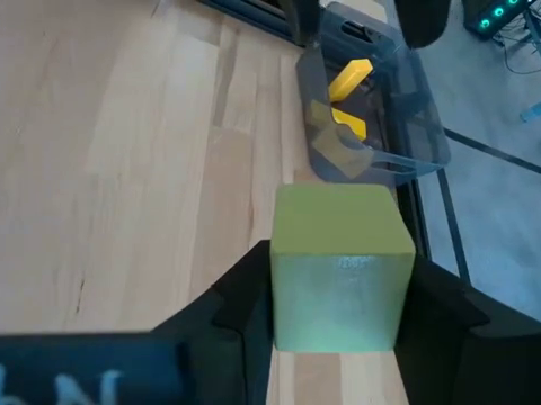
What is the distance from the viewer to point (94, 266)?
27.2cm

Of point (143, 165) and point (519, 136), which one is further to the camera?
point (519, 136)

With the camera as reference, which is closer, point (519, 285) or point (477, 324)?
point (477, 324)

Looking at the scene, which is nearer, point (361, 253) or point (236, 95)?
point (361, 253)

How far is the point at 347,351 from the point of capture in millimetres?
89

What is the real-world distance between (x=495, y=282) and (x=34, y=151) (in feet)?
6.689

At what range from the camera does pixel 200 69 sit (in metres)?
0.390

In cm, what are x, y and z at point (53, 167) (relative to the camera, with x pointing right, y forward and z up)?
(-16.5, 28.8, 2.7)

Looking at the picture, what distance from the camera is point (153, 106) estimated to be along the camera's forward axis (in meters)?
0.348

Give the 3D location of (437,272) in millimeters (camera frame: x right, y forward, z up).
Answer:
(38, 80, -16)

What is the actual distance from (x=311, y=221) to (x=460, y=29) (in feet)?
11.207

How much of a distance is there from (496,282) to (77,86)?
6.655 ft

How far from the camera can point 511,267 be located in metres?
1.883

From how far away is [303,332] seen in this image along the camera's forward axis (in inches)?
3.41

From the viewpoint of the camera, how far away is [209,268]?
0.307 m

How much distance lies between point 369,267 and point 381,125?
44.5 cm

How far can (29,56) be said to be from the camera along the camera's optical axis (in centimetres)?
31.5

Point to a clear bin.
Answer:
(401, 125)
